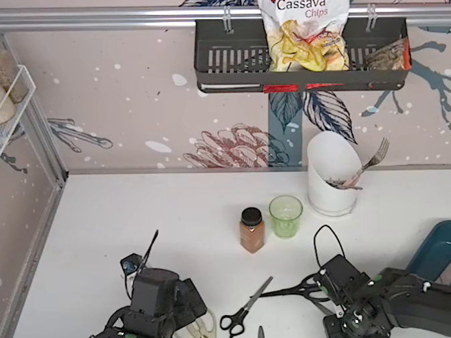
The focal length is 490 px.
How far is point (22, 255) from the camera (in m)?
1.133
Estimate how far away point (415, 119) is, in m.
1.189
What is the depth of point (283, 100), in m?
1.145
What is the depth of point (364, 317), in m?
0.693
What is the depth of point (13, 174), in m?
1.086
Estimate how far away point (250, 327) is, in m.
0.959
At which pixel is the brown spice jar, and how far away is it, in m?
(252, 224), 1.008 m
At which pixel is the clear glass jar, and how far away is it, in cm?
(3, 65), 86.3 cm
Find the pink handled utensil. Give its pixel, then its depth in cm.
(382, 151), 105.1 cm
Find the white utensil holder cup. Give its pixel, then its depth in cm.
(334, 163), 107.8 cm
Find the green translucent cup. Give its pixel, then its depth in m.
(285, 211), 1.090 m
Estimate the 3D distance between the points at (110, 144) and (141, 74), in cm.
22.8
